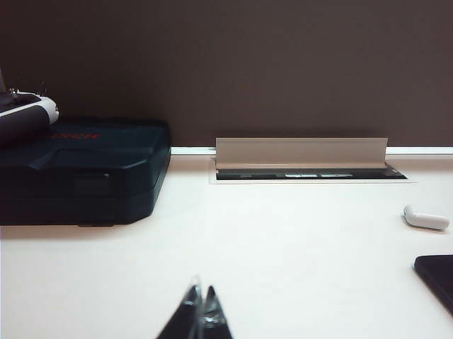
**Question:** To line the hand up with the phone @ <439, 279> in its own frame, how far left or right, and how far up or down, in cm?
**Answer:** Right: 23.3cm, down: 19.6cm.

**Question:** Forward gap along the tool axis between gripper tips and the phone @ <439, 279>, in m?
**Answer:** 0.188m.

